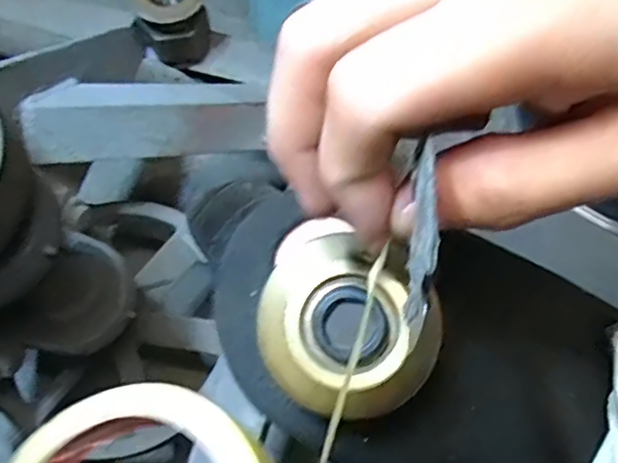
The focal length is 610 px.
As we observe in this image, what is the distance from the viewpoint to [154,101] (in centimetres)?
64.5

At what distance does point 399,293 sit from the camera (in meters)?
0.207

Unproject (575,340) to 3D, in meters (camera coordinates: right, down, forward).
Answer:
(0.115, 0.047, 0.263)

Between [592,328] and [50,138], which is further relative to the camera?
[50,138]

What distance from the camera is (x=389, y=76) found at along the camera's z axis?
0.132 meters

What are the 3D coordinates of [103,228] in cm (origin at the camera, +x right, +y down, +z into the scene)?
(-27.0, -0.5, 80.3)

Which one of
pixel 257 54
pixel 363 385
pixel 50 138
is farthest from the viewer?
pixel 257 54

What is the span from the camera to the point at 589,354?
0.863 ft

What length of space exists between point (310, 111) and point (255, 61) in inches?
25.80

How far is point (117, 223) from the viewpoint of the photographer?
815mm

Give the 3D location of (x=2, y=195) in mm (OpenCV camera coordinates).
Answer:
(-192, -23, 383)

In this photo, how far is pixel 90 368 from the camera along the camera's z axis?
0.752 meters

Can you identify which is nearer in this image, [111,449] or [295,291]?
[295,291]

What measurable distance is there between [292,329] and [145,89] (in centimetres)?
53.5

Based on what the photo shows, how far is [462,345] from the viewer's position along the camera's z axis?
0.230m

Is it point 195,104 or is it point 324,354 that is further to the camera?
point 195,104

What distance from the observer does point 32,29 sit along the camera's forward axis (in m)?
0.784

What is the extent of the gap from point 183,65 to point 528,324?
0.620 m

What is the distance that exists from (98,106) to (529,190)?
1.773 feet

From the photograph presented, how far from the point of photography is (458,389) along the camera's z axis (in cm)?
23.3

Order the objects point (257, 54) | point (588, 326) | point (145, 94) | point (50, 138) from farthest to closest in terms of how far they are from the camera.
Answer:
point (257, 54), point (145, 94), point (50, 138), point (588, 326)

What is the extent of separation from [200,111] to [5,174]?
0.300 meters

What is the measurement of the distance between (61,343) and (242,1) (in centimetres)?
75.1
